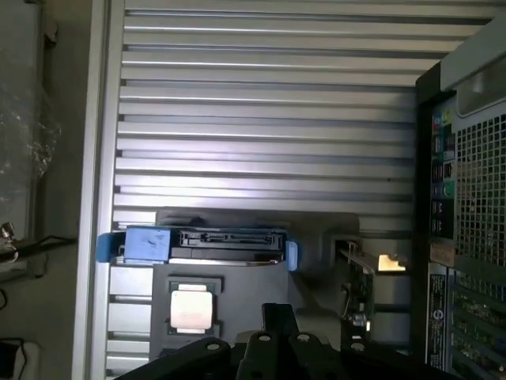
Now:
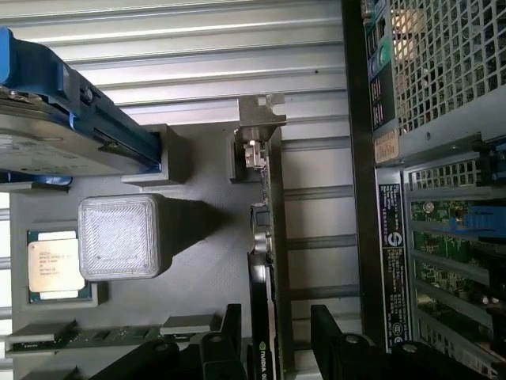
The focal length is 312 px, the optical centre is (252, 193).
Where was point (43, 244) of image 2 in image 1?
[183, 293]
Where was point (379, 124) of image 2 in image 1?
[436, 233]
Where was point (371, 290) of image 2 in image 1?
[417, 350]
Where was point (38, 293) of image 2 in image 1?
[176, 328]
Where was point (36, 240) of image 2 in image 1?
[177, 289]
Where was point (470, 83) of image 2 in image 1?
out of view
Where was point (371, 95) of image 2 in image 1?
[432, 209]
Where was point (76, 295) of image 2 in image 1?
[203, 332]
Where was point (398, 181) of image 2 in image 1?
[444, 273]
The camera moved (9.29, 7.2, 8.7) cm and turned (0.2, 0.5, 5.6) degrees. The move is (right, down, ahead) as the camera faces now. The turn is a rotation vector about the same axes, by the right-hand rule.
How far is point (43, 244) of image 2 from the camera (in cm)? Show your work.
Match in image 1: (183, 293)
Lens distortion: small
Without the rotation = (183, 293) rotated by (-0.2, -0.5, -5.6) degrees = (190, 301)
Shift in x = 190 - 43 = 147 px
Pixels from centre = 190 - 252 = -62 px
Depth = (focal length * move right - pixels from centre * move ahead) / shift = (312 * 9.29 - (-62) * 8.7) / 147 = (2898.48 - (-539.4)) / 147 = 3437.88 / 147 = 23.4 cm
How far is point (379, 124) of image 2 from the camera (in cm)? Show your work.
Match in image 1: (436, 233)
Lens distortion: small
Without the rotation = (436, 233) rotated by (-0.2, -0.5, -5.6) degrees = (435, 216)
Shift in y = 216 - 124 = 92 px
Pixels from centre = 216 - 193 = 23 px
Depth = (focal length * move down - pixels from centre * move ahead) / shift = (312 * 7.2 - 23 * 8.7) / 92 = (2246.4 - 200.1) / 92 = 2046.3 / 92 = 22.2 cm
